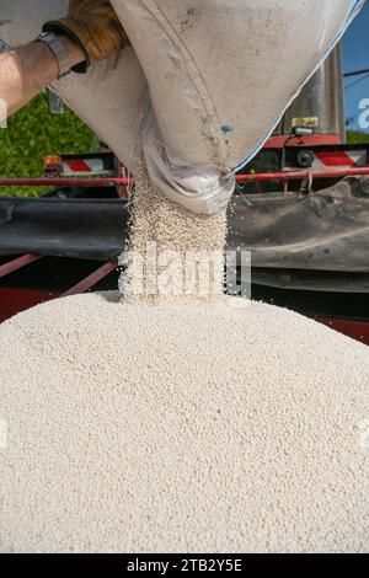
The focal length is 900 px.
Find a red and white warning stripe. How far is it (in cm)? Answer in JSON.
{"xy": [83, 166], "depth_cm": 494.0}
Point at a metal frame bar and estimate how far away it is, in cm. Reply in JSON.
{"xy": [91, 279], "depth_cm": 326.1}
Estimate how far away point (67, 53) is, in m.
2.426
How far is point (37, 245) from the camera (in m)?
3.559
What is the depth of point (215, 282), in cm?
284.8
